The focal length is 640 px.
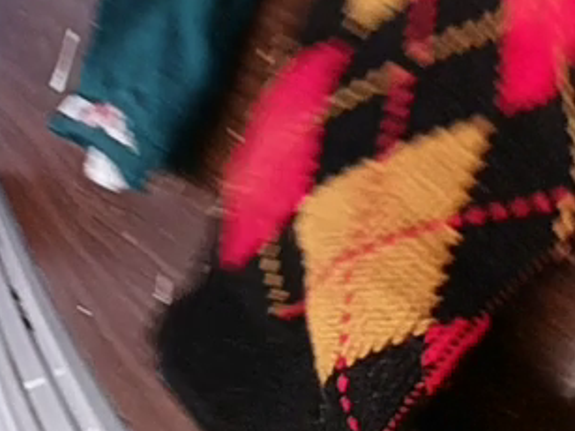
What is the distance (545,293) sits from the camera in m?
0.101

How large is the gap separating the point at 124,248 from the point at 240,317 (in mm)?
98

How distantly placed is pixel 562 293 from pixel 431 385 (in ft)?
0.095

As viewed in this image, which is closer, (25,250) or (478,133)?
(478,133)

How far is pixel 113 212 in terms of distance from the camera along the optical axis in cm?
23.4

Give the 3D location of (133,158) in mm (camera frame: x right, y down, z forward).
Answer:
(-44, -15, 178)

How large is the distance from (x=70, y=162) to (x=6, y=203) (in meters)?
0.105

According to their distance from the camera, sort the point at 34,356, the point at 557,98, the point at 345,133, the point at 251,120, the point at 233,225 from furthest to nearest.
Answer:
the point at 34,356
the point at 251,120
the point at 233,225
the point at 345,133
the point at 557,98

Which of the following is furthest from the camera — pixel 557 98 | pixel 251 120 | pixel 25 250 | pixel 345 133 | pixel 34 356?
pixel 25 250

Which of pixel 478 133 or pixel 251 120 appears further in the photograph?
pixel 251 120

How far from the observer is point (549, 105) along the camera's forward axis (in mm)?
91

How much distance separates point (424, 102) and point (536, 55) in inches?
0.83

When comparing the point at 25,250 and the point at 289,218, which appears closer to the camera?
the point at 289,218

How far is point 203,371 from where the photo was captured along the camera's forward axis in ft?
0.470

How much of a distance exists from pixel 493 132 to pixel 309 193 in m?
0.036

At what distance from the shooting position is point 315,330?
0.106m

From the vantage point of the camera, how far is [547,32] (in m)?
0.091

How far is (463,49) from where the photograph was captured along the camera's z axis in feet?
0.335

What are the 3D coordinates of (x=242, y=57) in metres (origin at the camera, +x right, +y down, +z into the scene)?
(-0.014, -0.046, 0.182)

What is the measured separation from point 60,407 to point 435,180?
0.709 feet

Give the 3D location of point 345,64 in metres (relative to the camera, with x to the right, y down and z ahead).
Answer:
(0.011, -0.029, 0.121)

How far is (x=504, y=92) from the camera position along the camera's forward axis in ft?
0.313

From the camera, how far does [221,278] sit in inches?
5.67
